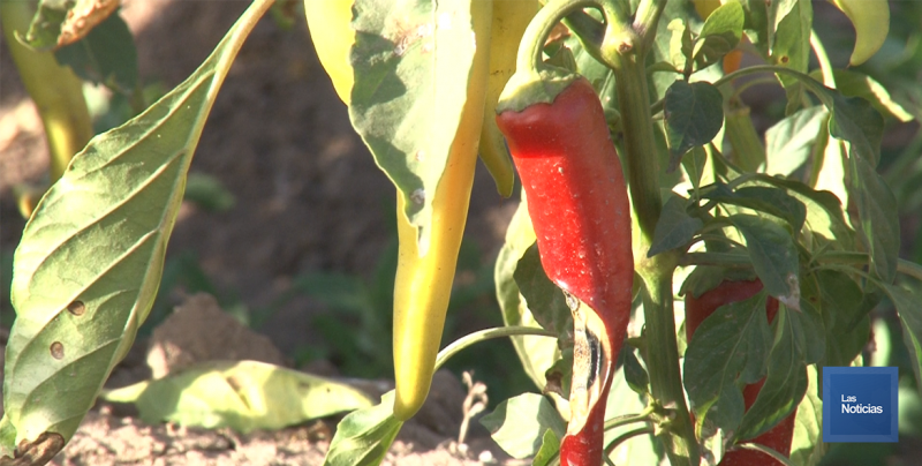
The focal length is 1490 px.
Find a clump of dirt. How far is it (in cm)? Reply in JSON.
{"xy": [205, 338], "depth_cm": 70.1}
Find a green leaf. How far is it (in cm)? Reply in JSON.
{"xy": [239, 396], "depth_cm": 64.8}
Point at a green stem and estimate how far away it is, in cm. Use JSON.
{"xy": [488, 337], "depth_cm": 51.9}
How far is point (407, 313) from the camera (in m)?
0.457
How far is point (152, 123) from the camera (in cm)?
48.0
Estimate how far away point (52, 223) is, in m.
0.474
